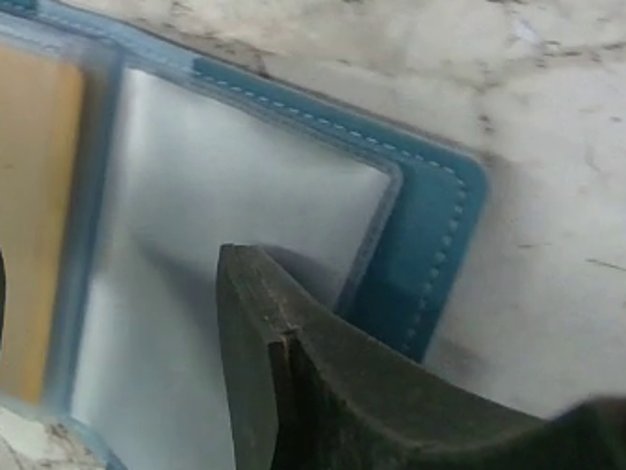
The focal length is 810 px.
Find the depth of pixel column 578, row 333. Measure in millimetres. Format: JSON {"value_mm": 157}
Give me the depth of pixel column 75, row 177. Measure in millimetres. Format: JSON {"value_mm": 167}
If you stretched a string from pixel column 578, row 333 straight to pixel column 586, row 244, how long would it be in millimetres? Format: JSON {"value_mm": 17}
